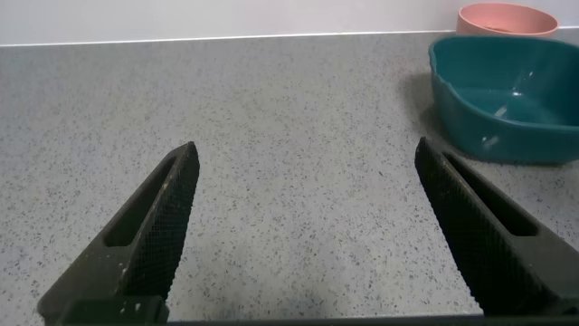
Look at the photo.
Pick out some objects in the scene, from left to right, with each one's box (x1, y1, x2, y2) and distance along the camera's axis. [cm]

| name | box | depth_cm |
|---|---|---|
| teal plastic container | [429, 36, 579, 163] | 42.5 |
| pink bowl | [457, 3, 558, 37] | 53.4 |

